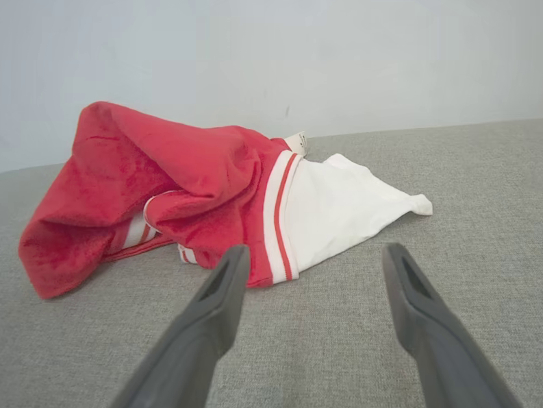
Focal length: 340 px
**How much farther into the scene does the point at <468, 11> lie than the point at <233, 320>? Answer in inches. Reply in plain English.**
Around 15.3 inches, I think.

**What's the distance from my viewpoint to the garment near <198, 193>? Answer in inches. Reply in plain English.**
I'd say 8.7 inches.

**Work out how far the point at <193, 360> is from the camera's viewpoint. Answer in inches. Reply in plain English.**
Approximately 2.8 inches.

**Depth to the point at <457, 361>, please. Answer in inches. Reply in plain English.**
I'd say 2.4 inches.

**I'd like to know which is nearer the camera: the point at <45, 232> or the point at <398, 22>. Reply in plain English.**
The point at <45, 232>, I think.

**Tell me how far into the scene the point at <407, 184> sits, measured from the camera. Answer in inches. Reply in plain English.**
Roughly 11.2 inches.

